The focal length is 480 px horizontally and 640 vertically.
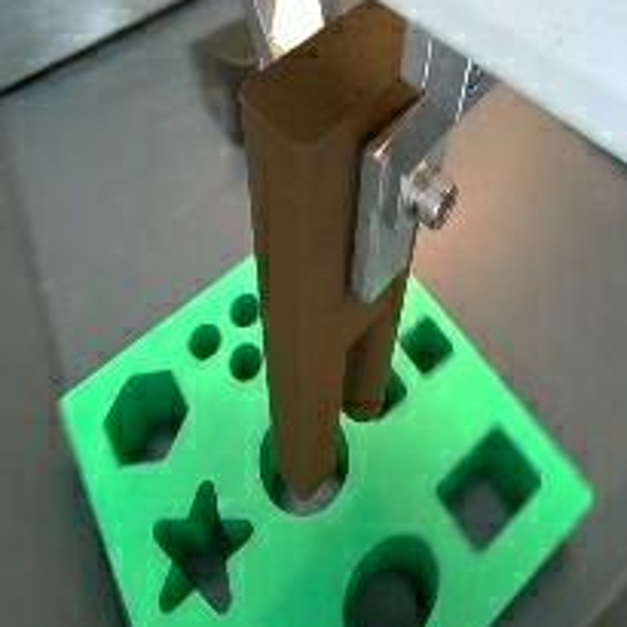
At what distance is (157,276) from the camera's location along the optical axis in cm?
41.3

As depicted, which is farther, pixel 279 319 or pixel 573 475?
pixel 573 475

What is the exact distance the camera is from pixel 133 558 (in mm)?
257

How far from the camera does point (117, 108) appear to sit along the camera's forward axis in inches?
20.64

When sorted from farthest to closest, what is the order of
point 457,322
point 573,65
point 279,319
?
point 457,322 > point 279,319 > point 573,65

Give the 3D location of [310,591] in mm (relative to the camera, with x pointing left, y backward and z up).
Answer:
(2, -244, -108)

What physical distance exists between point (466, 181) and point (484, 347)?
5.31 inches

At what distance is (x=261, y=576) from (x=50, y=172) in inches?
15.59

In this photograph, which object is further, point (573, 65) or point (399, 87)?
point (399, 87)

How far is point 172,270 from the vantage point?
414 millimetres

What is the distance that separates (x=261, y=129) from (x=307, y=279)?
0.112 ft

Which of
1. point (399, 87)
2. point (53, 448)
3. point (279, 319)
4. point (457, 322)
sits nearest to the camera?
point (399, 87)

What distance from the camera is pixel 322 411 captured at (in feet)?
0.575

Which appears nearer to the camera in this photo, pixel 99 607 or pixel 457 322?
pixel 99 607

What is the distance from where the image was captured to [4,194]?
45.2 centimetres

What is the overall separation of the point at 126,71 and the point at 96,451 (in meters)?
0.391

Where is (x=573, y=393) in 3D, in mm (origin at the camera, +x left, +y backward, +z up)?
(-185, -339, -42)

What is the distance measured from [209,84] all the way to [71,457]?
0.325 metres

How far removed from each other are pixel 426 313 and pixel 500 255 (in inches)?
4.74

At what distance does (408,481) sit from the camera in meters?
0.268

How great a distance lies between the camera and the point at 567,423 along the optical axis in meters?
0.329

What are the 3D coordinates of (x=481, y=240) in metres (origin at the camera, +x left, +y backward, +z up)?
(-0.143, -0.408, 0.047)

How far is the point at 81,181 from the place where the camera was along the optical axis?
474 mm
